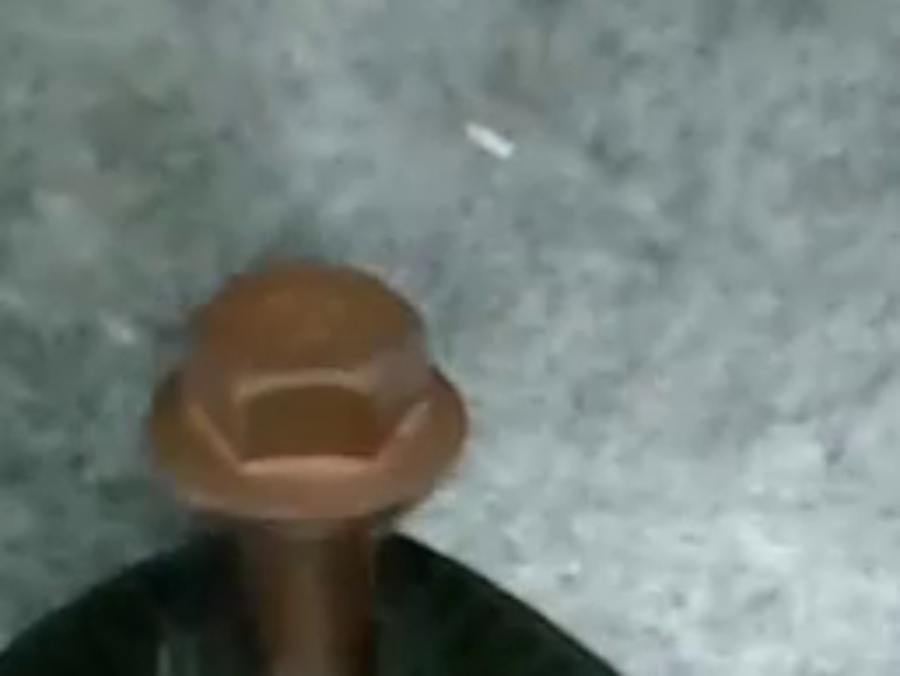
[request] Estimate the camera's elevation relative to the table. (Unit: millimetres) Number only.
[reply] 98
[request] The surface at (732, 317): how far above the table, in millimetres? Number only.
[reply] 0
